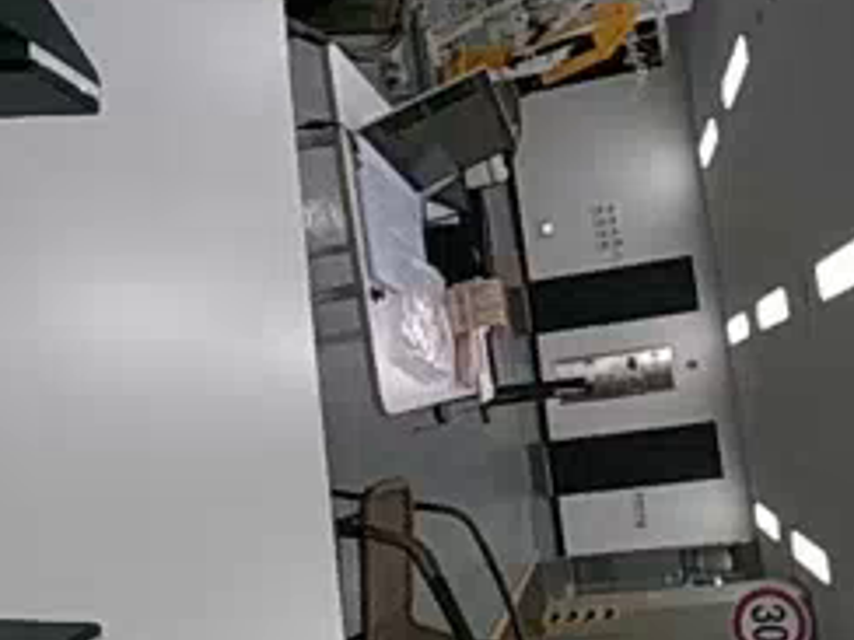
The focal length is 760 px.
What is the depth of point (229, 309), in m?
0.51
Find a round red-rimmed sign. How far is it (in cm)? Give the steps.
Location: (771, 617)
Opposite edges: (733, 624), (810, 624)
Span in the image = 810 − 733 = 77 px
Real span ≈ 43.6 cm
Depth = focal length × real span / span in the image = 760 × 43.6 / 77 = 430.3 cm
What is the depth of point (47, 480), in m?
0.33
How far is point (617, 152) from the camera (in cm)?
942.0
